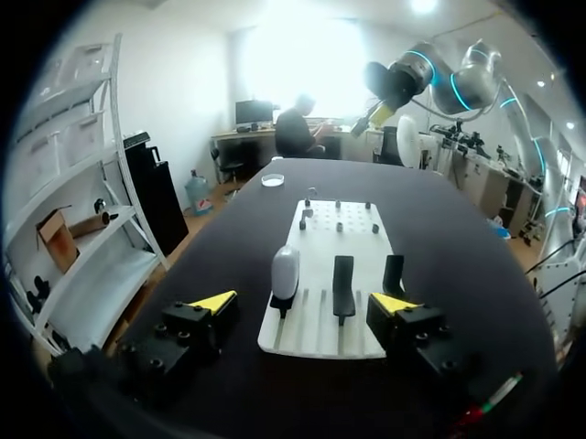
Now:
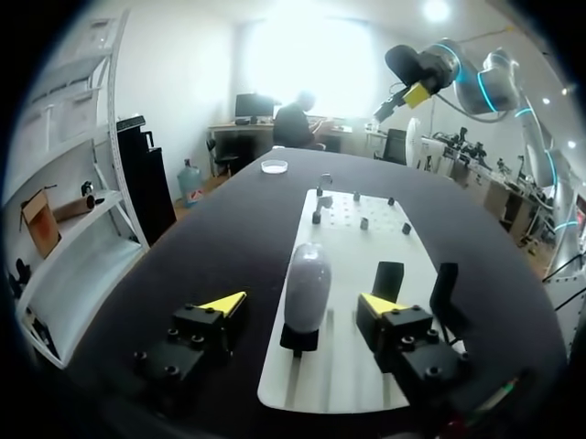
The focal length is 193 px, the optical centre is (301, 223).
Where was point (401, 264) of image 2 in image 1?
[352, 258]
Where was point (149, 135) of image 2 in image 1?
[155, 150]
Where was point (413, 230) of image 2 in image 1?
[382, 229]
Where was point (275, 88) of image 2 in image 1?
[272, 93]
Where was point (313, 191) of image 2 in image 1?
[302, 202]
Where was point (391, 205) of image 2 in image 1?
[368, 208]
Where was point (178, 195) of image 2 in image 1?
[186, 204]
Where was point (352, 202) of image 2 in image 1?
[334, 209]
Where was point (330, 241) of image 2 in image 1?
[312, 242]
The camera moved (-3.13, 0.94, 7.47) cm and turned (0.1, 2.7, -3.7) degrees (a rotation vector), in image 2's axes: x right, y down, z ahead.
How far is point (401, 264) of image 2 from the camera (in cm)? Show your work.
Same point in image 1: (352, 258)
Lens distortion: too large to triangulate
Depth ≈ 12.6 cm
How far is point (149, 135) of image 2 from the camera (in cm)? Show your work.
Same point in image 1: (155, 150)
Lens distortion: too large to triangulate
Depth ≈ 103.3 cm
